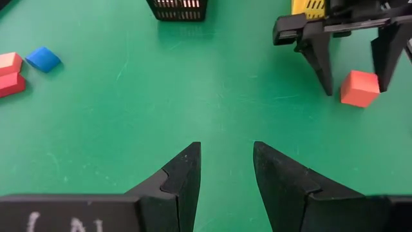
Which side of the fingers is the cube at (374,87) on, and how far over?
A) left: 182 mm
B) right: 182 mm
B)
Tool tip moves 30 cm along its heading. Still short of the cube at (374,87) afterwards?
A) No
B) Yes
A)
